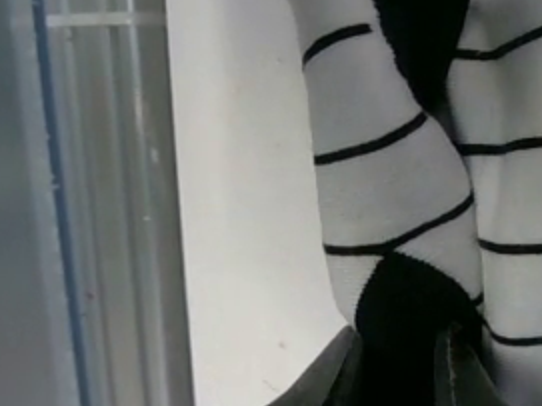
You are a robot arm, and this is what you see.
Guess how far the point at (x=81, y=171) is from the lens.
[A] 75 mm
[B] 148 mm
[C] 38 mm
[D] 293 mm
D
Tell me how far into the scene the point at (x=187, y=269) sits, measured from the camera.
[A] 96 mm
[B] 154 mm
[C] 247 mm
C
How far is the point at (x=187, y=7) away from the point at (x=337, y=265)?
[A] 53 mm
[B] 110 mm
B
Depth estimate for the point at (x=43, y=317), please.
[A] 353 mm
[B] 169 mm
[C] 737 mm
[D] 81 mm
A
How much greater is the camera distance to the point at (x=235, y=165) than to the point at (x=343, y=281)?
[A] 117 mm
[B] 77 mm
B
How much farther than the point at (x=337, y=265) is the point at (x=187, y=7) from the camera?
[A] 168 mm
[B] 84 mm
B
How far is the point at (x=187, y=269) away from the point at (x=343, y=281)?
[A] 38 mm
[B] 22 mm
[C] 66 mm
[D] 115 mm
D
